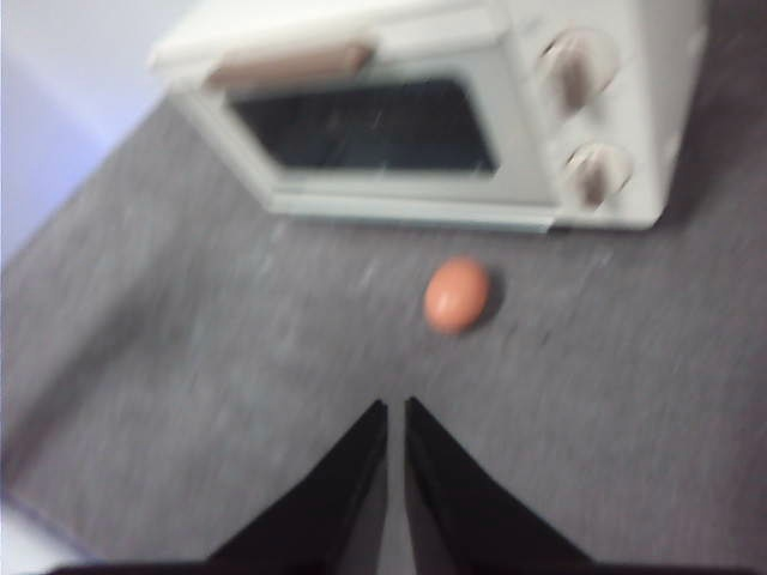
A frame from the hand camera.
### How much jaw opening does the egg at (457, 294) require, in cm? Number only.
4.3

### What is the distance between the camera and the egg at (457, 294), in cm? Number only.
37.6

